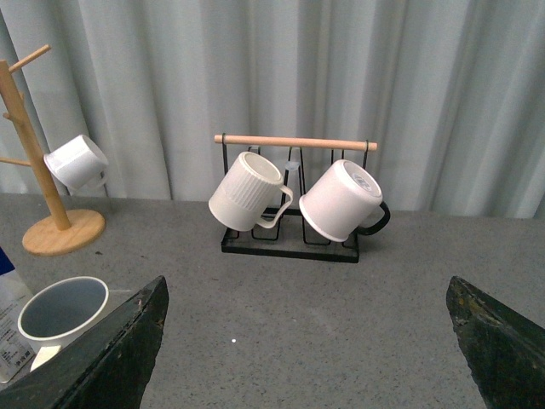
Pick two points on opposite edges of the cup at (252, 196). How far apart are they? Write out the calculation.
True size ≈ 11.4 cm
Endpoints: (231, 228), (274, 165)
Apparent size = √((274 - 231)² + (228 - 165)²) = 76 px
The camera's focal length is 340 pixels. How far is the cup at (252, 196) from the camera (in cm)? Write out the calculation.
Depth = focal length × true size / apparent size = 340 × 11.4 / 76 = 51.0 cm
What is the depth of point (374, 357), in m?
0.39
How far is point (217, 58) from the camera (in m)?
0.56
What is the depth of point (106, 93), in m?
0.58
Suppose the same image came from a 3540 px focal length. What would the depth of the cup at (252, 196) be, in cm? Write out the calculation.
Depth = focal length × true size / apparent size = 3540 × 11.4 / 76 = 531.0 cm
